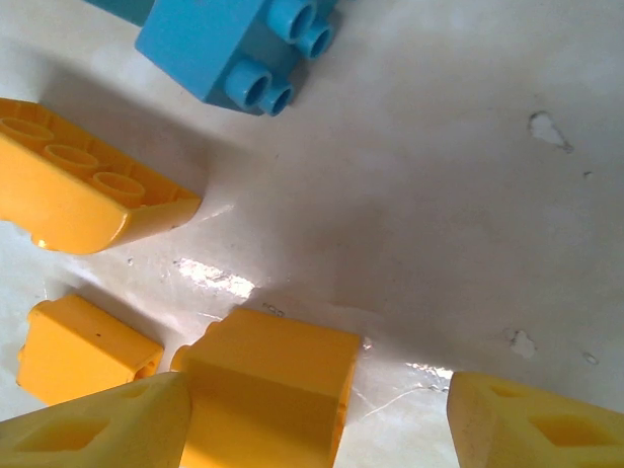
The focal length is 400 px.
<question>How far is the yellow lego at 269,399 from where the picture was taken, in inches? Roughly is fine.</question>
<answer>~3 inches</answer>
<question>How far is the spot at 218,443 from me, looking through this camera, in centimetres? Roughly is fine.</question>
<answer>~9 centimetres</answer>
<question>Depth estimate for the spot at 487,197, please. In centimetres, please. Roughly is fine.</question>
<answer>~10 centimetres</answer>
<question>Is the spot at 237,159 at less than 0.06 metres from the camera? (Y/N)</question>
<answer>N</answer>
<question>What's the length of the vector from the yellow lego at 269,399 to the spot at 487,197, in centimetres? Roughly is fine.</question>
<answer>~7 centimetres</answer>
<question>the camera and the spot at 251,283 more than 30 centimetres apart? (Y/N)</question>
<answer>N</answer>
